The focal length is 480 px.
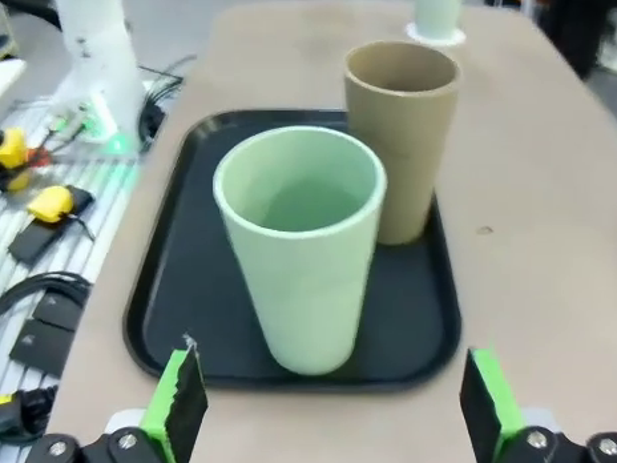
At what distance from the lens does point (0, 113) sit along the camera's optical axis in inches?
35.33

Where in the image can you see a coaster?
(438,43)

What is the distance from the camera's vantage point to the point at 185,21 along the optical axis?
9.445 ft

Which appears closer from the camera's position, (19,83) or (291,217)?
(291,217)

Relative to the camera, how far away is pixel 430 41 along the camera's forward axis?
0.705 m

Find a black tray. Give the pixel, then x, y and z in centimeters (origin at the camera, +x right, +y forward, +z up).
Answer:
(166, 290), at (-12.1, 39.8, -5.1)

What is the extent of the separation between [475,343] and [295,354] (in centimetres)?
14.2

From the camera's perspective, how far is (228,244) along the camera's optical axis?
0.433m

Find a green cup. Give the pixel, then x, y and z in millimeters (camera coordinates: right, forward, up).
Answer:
[297,244], at (-5, 219, -6)

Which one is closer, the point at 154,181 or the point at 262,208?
the point at 262,208

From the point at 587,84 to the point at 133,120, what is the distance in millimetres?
2488

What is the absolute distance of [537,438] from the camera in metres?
0.088

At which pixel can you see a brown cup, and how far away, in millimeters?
(404,131), 321 millimeters

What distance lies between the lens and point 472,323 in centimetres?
36.5

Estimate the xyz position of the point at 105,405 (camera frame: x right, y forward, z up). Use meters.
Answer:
(-0.153, 0.326, -0.130)

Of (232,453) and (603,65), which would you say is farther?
(603,65)

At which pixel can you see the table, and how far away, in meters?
(559,249), 0.412 meters

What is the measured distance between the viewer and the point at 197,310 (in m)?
0.383

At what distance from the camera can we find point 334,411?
0.321 m

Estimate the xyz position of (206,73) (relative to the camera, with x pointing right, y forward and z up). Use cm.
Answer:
(-14.6, 65.4, 22.4)

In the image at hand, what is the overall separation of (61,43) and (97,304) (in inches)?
124.18

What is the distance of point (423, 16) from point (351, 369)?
1.896 ft
